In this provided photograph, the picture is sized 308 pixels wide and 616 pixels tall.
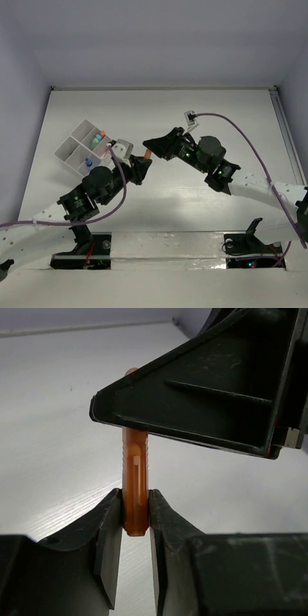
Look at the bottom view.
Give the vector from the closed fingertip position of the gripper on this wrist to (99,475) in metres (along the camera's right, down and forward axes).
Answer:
(-0.082, 0.004, 0.275)

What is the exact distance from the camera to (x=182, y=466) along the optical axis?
1.618 feet

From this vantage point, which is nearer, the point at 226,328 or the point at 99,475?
the point at 226,328

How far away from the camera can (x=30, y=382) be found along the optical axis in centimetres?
48.7

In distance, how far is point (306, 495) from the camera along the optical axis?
0.560m

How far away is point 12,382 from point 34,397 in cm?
5.3

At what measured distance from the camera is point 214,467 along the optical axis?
518 millimetres

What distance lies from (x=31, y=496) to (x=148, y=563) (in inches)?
7.90

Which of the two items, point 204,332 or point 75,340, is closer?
point 204,332

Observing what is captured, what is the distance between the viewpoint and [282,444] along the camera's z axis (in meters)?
0.116

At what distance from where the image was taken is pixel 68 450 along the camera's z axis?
16.96 inches

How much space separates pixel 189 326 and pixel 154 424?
876 millimetres

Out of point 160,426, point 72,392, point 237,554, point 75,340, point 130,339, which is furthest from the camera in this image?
point 130,339

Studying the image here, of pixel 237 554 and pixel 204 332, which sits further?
pixel 204 332

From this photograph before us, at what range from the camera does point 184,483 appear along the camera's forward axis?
47.3 cm

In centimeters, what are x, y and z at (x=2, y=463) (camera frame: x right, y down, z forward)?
(-23.5, 0.2, 38.0)

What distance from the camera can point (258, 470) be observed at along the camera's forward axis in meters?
0.556

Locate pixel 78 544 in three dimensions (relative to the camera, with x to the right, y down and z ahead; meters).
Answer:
(-0.021, 0.023, 0.069)

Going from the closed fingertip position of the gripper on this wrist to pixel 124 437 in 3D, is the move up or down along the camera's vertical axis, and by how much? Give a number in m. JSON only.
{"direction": "up", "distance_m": 0.031}

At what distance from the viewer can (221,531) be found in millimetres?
439

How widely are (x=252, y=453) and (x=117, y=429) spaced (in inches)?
15.89

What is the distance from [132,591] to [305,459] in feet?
1.750

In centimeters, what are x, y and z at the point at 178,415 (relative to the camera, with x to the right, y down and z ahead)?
(1.1, -2.0, 11.1)

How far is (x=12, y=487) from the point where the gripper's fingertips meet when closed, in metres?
0.294

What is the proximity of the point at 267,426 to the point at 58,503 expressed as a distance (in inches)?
13.26

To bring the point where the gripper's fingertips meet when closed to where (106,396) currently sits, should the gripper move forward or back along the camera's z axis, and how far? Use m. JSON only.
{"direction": "back", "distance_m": 0.041}

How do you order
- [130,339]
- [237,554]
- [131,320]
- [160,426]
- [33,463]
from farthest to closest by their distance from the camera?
[131,320] → [130,339] → [33,463] → [160,426] → [237,554]
